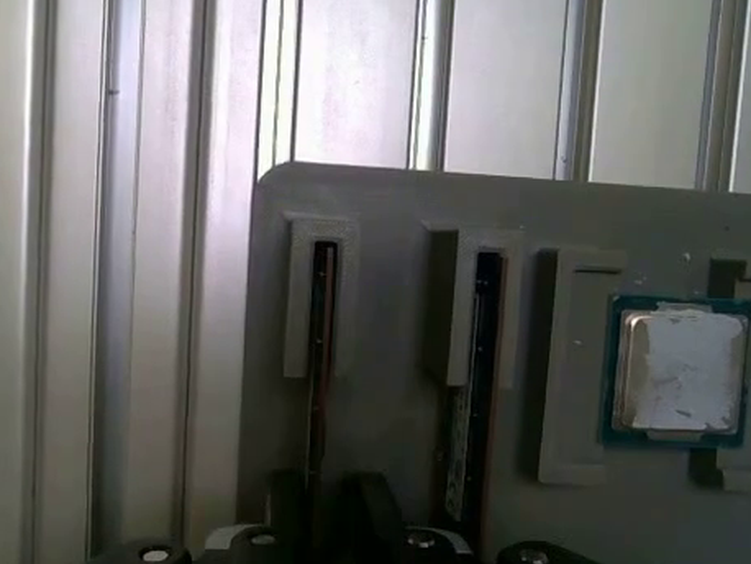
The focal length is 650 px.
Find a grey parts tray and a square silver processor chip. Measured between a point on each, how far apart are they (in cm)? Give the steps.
Grey parts tray: pixel (707, 523), depth: about 16.8 cm
Square silver processor chip: pixel (682, 351), depth: about 15.3 cm
Difference across the image: about 4.9 cm
Depth difference = 16.8 - 15.3 = 1.5 cm
Straight-line distance = sqrt(difference across the image^2 + depth difference^2) = sqrt(4.9^2 + 1.5^2) = 5.1 cm
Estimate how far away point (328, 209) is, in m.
0.157
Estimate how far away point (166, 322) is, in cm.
16.8
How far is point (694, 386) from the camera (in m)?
0.154
